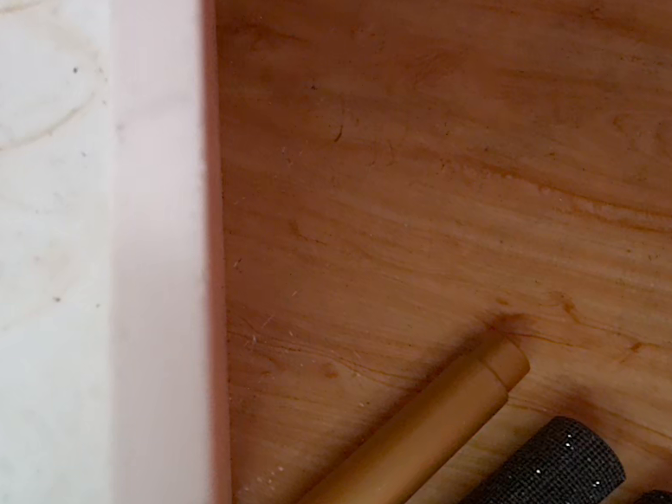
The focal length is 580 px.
1. Which is closer to the camera if you compare point [365, 375] and point [122, 313]?
Point [122, 313].
2. Distance from camera to point [83, 42]: does it exceed 0.22 m?
No.
3. What's the distance to point [560, 336] from the camera position in m?
Around 0.382 m.
4. Tell me the distance from the viewpoint to point [470, 196]. Measure in m.
Around 0.389 m.
